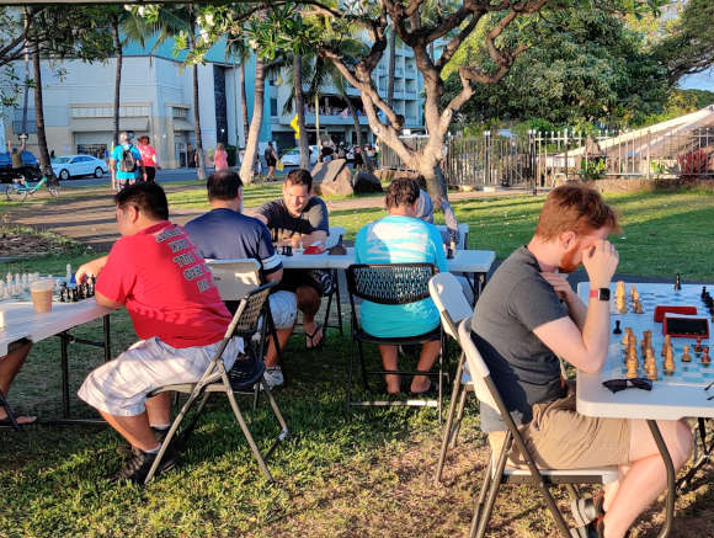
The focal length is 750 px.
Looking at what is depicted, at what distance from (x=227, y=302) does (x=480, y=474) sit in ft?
6.28

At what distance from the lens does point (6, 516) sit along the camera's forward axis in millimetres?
3586

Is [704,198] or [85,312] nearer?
[85,312]

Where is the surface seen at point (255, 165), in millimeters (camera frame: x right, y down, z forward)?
(-4466, -4656, 34283)

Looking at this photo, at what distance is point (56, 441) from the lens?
14.6 ft

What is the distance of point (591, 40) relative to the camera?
976 inches

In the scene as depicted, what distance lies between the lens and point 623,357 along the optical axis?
9.11ft

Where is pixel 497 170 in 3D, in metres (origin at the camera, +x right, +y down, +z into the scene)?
(4.04, -2.81, 21.09)

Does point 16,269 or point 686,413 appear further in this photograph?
point 16,269

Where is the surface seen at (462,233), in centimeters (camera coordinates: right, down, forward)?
(87, -29, 611)

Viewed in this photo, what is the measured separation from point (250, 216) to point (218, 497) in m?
2.08

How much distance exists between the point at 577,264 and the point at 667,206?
14.1m

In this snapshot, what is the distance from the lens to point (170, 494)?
146 inches

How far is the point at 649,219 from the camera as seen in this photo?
1365 centimetres

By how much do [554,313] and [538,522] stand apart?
4.00 ft

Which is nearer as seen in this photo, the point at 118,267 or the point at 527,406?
the point at 527,406

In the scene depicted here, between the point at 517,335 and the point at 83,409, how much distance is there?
3.23 meters

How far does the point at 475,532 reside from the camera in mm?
3049

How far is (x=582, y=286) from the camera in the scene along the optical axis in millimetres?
3469

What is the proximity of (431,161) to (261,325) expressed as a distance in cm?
746

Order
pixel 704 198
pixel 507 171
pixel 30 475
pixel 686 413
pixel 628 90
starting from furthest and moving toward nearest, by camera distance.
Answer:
pixel 628 90, pixel 507 171, pixel 704 198, pixel 30 475, pixel 686 413

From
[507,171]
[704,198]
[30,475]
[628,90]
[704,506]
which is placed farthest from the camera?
[628,90]

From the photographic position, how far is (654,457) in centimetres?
264
